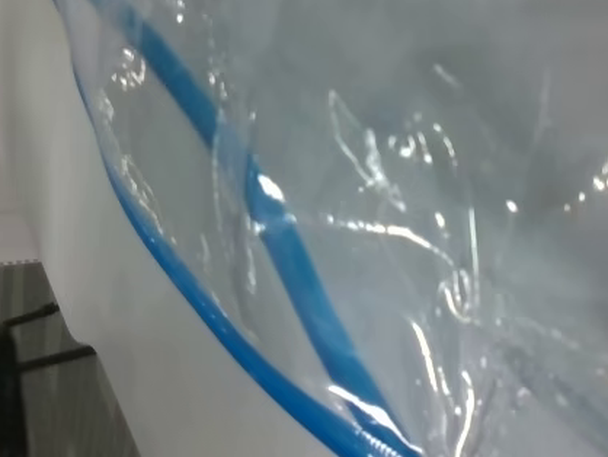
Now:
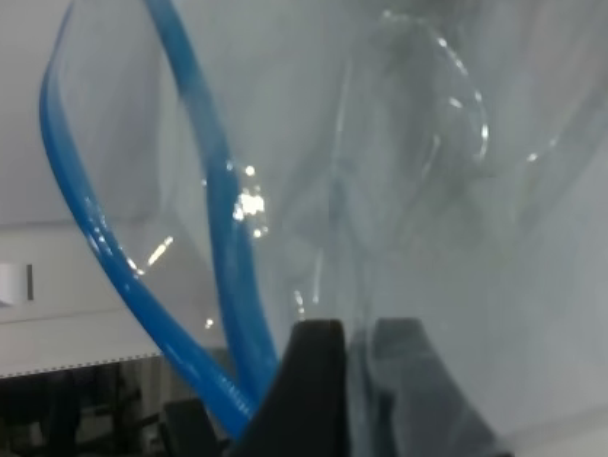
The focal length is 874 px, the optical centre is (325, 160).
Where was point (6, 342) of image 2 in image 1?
out of view
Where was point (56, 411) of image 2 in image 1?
out of view
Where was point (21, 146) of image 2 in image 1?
out of view
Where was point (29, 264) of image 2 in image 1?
out of view
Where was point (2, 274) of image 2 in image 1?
out of view
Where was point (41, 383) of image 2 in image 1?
out of view
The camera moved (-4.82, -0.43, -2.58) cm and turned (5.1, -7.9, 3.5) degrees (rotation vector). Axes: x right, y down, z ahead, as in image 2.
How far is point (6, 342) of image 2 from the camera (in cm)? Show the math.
Same point in image 1: out of view, so can't triangulate
Depth: about 144.9 cm
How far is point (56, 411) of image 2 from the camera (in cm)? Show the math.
Same point in image 1: out of view, so can't triangulate
Depth: about 578.5 cm
